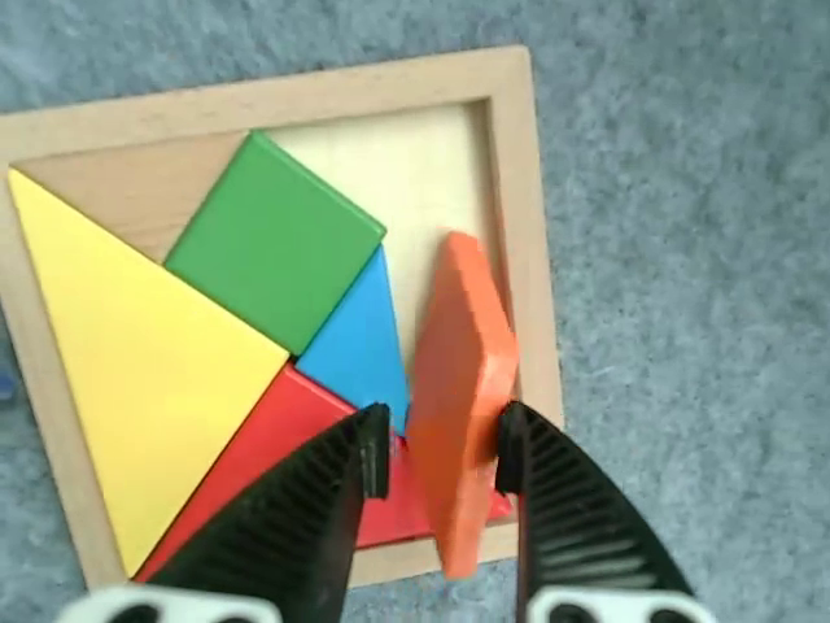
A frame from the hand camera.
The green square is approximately three centimetres in width.
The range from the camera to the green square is thirteen centimetres.
